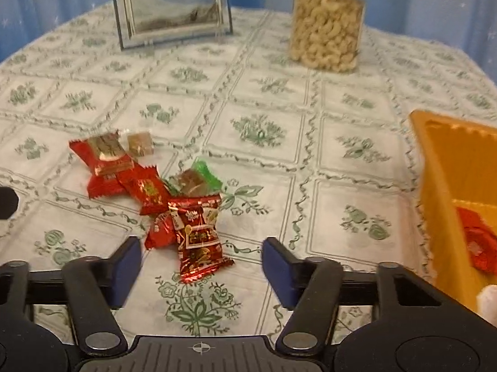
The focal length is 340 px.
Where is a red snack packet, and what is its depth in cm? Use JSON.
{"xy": [202, 257], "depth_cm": 19.8}
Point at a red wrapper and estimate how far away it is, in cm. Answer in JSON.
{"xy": [142, 182], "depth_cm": 23.8}
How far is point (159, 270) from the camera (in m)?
0.201
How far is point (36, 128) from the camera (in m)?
0.326
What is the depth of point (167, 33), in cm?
45.2
